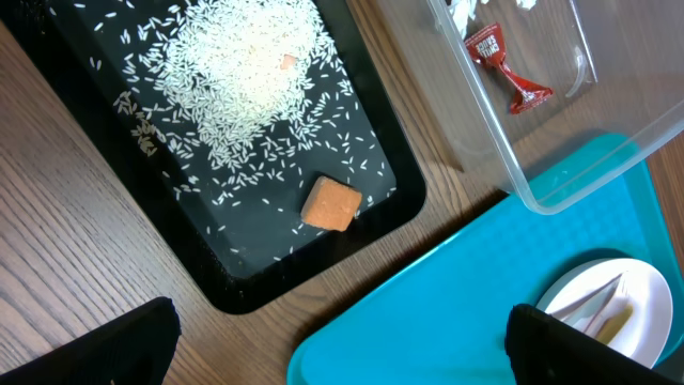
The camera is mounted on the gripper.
left/right distance from the fingertips to the red wrapper near (485,44)
Tell me briefly.
About 115 mm right.

left/right distance from the fingertips to the black tray near (248,261)
Tell me briefly.
About 80 mm left.

if the hand moves 80 mm straight ahead, does it still fall short of the black tray near (248,261)
Write 1 for yes and 0 for no.
1

